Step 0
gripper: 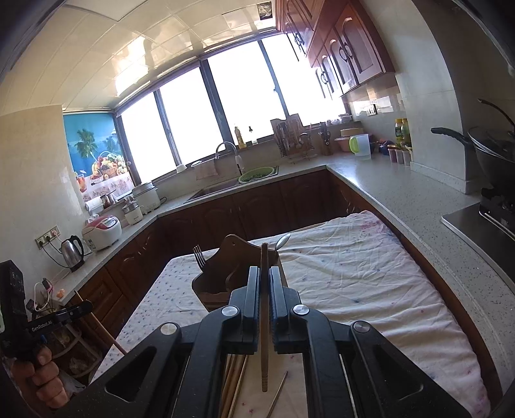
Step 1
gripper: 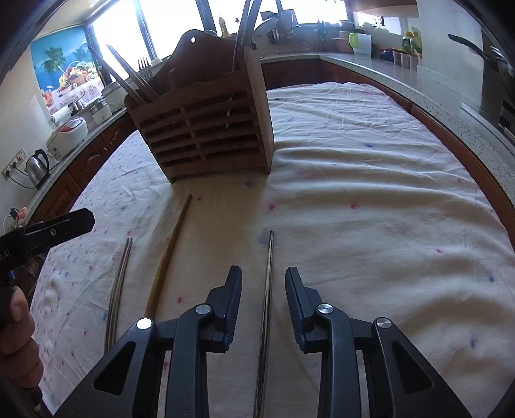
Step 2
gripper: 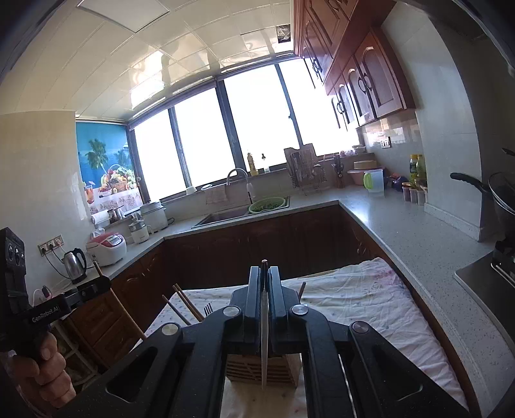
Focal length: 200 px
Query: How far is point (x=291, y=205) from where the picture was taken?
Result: 142.8cm
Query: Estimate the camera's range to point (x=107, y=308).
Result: 83.5cm
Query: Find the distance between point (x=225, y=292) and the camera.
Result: 64.5cm
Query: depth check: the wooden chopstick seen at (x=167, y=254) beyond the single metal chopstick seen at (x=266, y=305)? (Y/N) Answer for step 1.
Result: Y
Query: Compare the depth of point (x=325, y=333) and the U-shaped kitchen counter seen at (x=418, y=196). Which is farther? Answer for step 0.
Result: the U-shaped kitchen counter seen at (x=418, y=196)
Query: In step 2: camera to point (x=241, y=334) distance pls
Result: 6.9cm
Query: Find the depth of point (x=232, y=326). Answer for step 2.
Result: 7.2cm
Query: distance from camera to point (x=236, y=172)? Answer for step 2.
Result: 202.9cm
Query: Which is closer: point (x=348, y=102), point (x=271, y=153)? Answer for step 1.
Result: point (x=271, y=153)
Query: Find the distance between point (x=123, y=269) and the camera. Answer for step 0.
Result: 106.1cm
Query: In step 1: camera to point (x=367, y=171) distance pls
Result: 18.5cm
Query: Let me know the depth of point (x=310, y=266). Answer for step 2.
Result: 142.5cm
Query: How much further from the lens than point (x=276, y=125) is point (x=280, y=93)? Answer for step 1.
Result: 11.0cm
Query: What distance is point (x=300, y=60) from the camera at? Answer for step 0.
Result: 134.2cm
